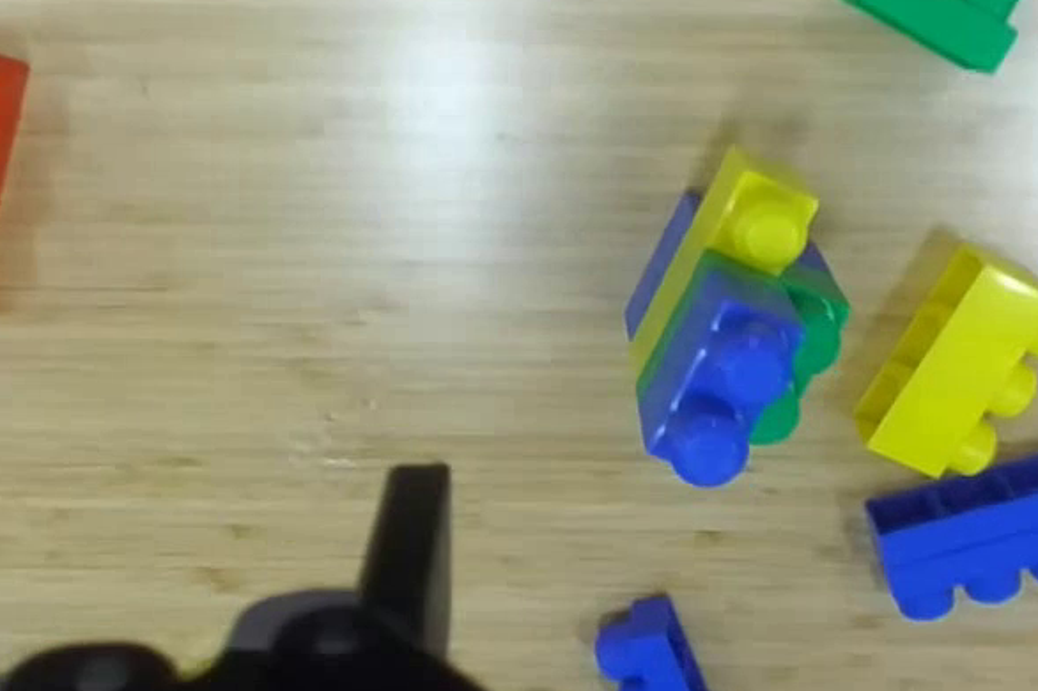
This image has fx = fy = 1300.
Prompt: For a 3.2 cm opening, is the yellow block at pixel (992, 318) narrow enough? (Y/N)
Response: N

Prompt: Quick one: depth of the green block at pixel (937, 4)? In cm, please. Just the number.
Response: 48.5

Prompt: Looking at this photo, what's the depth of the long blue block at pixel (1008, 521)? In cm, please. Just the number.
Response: 57.8

